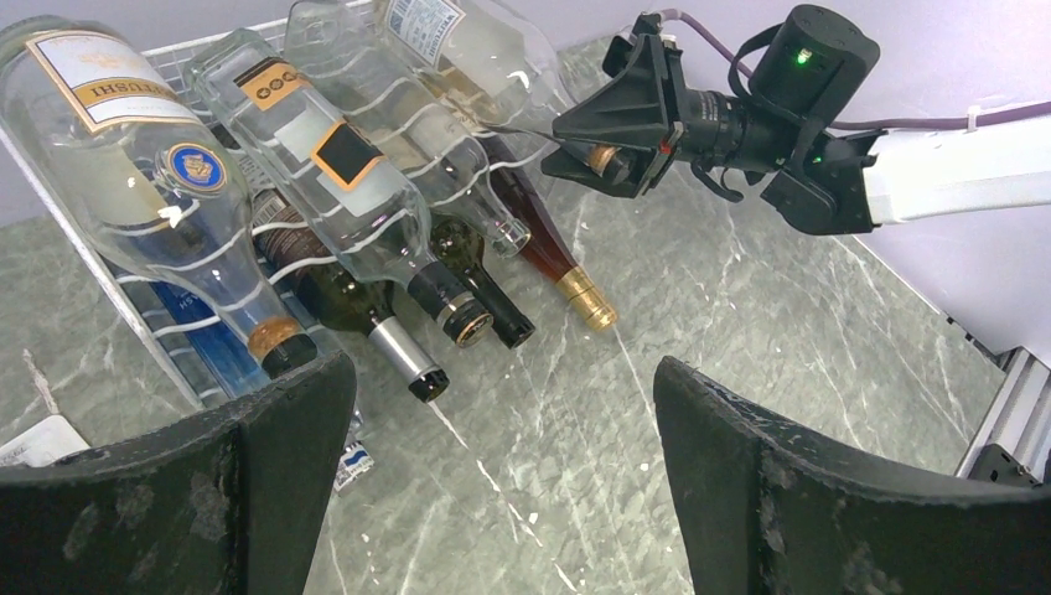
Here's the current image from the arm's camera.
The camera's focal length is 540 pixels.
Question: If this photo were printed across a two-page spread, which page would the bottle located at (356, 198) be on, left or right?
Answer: left

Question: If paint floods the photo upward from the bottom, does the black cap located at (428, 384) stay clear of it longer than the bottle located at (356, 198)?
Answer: no

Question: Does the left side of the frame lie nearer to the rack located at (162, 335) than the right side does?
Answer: yes

